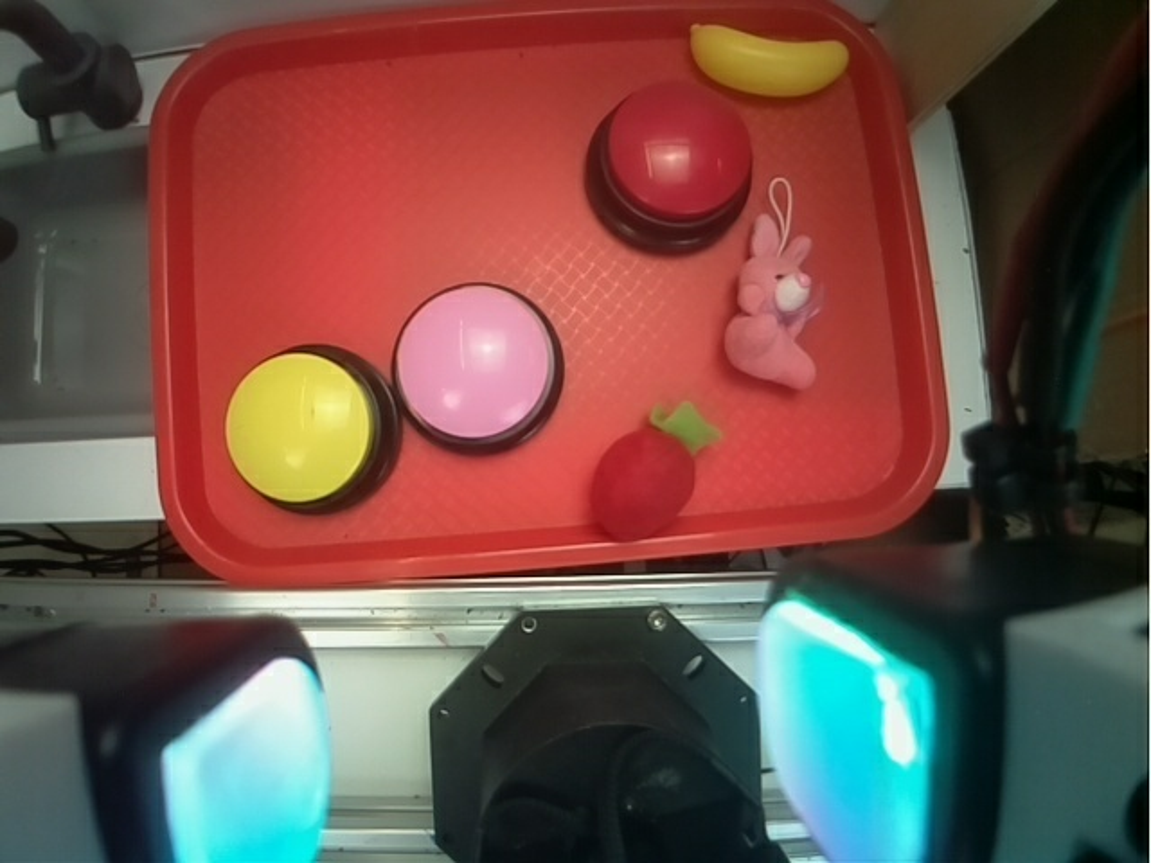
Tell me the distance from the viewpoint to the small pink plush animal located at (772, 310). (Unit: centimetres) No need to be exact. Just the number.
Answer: 29
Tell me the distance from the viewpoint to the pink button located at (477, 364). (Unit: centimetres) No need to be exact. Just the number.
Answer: 30
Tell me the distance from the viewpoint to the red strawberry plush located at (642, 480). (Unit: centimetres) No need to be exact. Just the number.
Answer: 29
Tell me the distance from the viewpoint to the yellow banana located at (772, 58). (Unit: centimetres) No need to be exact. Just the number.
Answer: 31
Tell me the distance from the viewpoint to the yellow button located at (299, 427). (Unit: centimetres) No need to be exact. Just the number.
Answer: 29
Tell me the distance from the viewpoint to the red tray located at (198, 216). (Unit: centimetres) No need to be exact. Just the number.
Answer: 33
